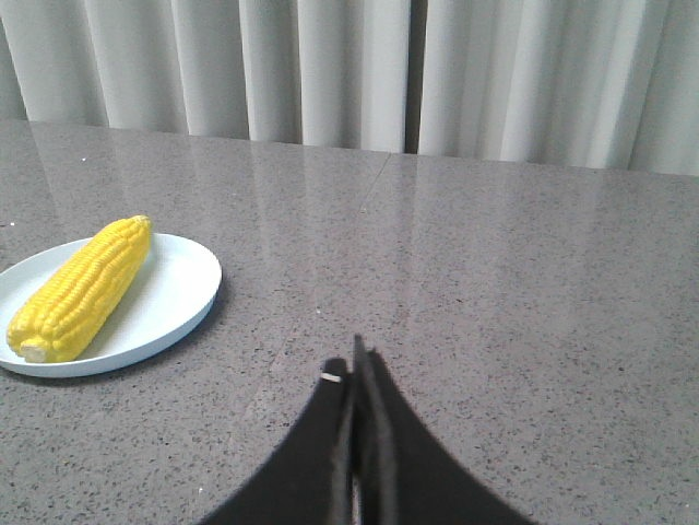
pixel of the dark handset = Not in the image.
